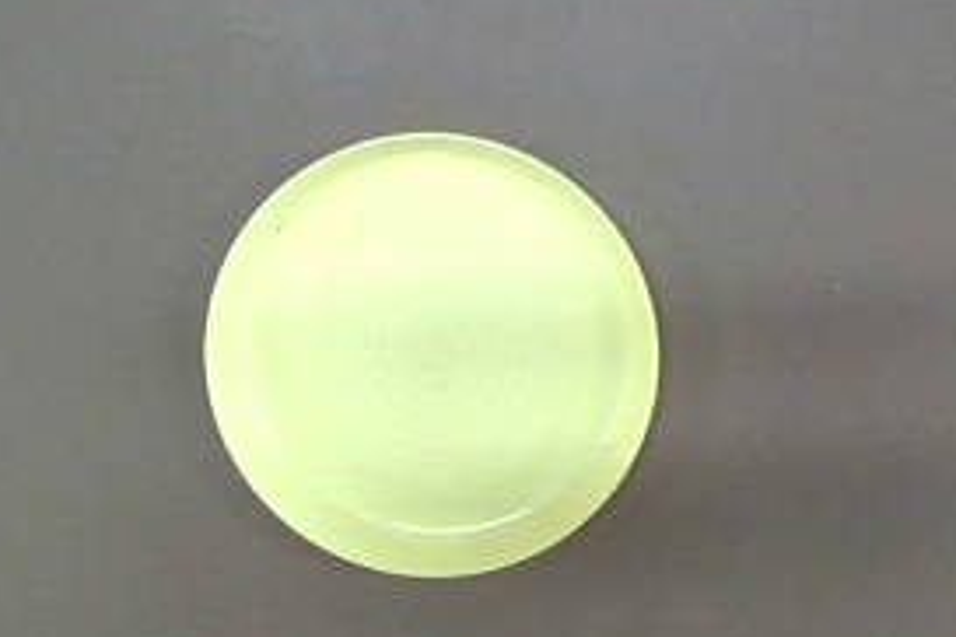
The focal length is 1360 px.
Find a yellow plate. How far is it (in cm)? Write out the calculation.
Position in the image: (428, 309)
Edges: (208, 355), (656, 355)
Size in pixels = 656 - 208 = 448 px
Actual size ≈ 18.5 cm
Distance from the camera = focal length · actual size / size in pixels = 1360 · 18.5 / 448 = 56.2 cm
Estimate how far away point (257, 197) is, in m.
0.563
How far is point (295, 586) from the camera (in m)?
0.582
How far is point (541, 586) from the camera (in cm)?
58.1
